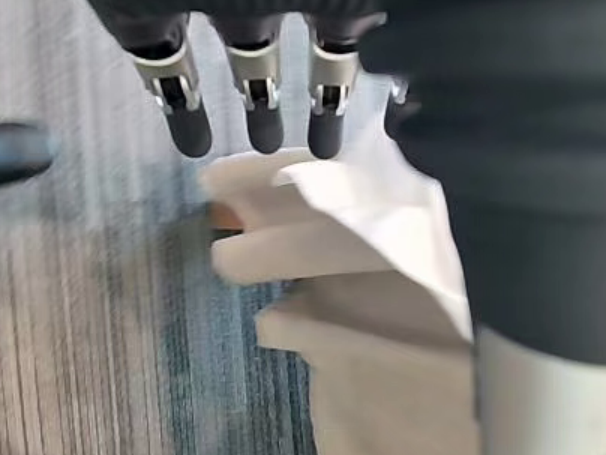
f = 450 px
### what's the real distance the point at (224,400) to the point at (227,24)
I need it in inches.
22.2 in

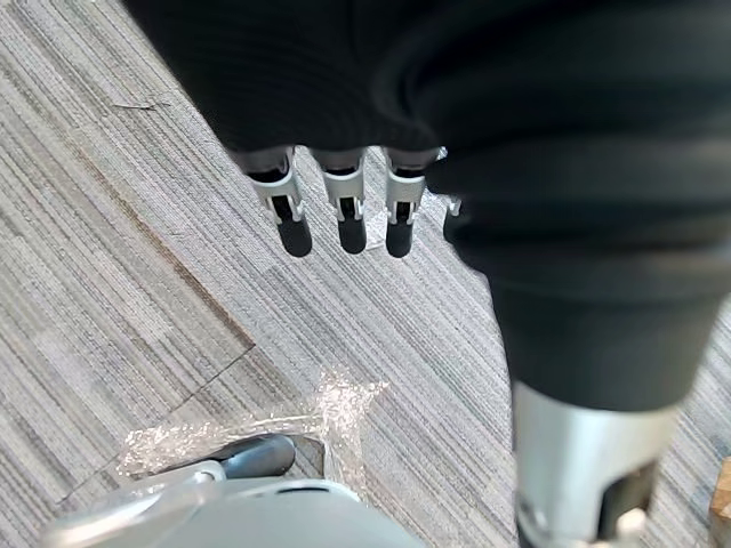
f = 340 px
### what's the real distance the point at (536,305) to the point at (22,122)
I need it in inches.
33.7 in

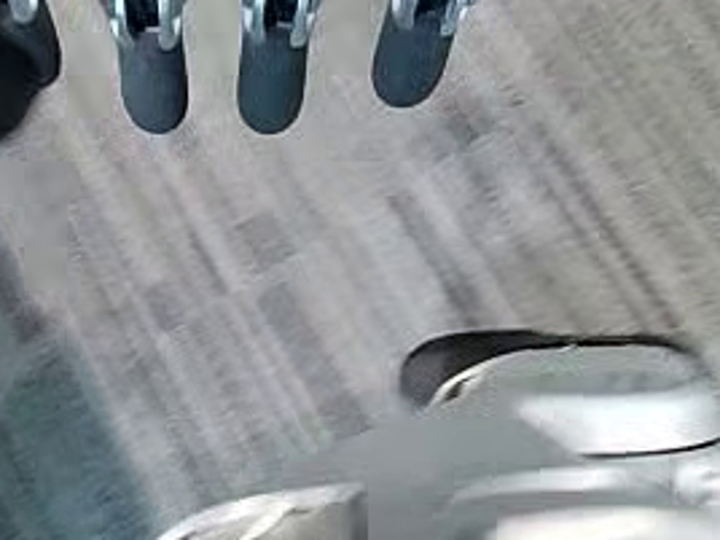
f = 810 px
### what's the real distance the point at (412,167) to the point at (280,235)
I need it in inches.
4.0 in

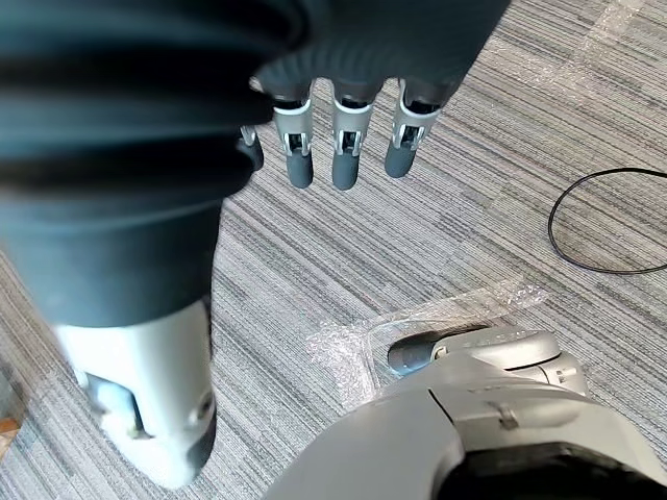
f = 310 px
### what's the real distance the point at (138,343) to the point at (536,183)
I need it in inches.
26.4 in

